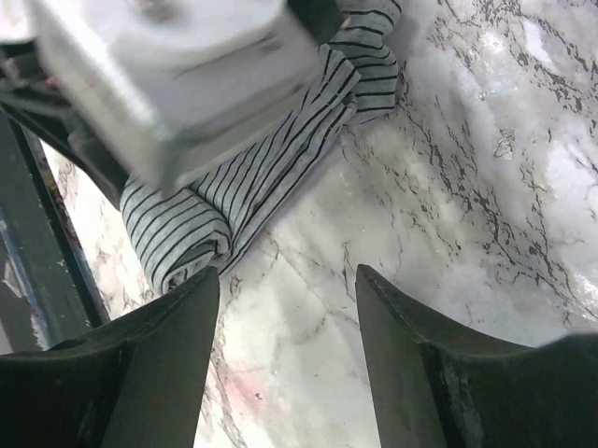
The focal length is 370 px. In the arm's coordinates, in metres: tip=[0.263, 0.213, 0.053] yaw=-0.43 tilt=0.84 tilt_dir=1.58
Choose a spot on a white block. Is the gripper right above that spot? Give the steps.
White block: at (159, 84)
Spot straight below the gripper: (323, 255)
Gap right in the picture ≈ 0.020 m (measured in the arm's xy plane; from this camera angle, the point appears left of the landing spot)
Gap up in the picture ≈ 0.054 m
Picture right, in the arm's axes = (cos(yaw), sin(yaw)) = (cos(-0.43), sin(-0.43)) = (0.909, -0.417)
Picture up, in the arm's axes = (-sin(yaw), cos(yaw)) = (0.417, 0.909)
Move = gap right · picture right + gap up · picture up = 0.020 · (0.909, -0.417) + 0.054 · (0.417, 0.909) = (0.041, 0.041) m
Goal = tip + move = (0.263, 0.213) + (0.041, 0.041) = (0.304, 0.254) m
Distance to move = √(0.041² + 0.041²) = 0.058 m
Lined up (within 0.02 m)? 0.058 ≥ 0.02, so no
